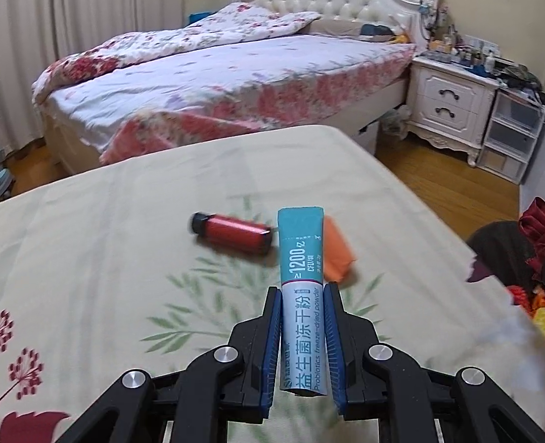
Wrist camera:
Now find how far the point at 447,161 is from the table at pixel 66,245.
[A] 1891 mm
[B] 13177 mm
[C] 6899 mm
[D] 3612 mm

A

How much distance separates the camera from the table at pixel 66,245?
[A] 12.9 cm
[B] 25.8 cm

B

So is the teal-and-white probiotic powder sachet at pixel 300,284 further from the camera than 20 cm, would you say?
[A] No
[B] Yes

A

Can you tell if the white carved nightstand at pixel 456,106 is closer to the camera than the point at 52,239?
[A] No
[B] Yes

A

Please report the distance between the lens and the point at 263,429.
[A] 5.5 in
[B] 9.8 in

A

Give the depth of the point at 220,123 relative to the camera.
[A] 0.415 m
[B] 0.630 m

B

